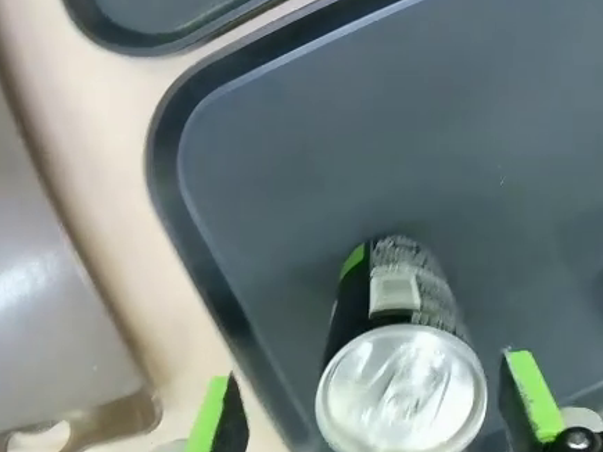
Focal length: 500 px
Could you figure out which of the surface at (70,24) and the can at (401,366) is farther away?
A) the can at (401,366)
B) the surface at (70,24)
B) the surface at (70,24)
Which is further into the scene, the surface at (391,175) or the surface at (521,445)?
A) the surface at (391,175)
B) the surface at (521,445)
A) the surface at (391,175)
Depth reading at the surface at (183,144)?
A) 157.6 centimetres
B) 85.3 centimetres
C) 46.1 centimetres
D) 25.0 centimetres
D) 25.0 centimetres
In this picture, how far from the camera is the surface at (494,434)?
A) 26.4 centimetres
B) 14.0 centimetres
A) 26.4 centimetres
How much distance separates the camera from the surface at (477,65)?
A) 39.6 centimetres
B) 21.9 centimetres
B) 21.9 centimetres
